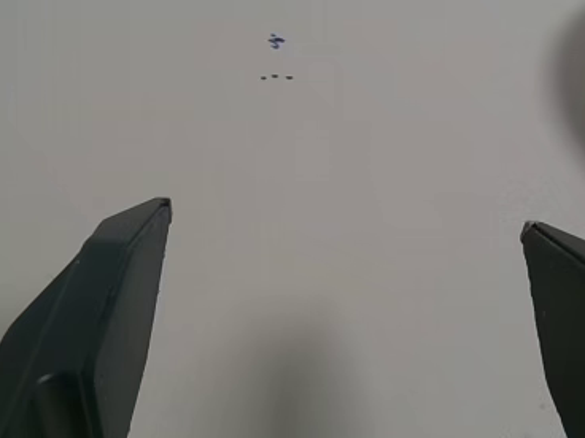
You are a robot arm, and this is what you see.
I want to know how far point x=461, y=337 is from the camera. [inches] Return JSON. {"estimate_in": 7.0}
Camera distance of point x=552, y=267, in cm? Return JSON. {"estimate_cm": 11.3}
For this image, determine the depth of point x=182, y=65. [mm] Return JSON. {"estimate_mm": 258}
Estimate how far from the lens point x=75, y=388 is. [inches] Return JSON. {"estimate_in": 3.1}
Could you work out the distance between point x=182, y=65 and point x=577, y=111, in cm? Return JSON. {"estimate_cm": 15.4}
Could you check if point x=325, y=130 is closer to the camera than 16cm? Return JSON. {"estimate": false}
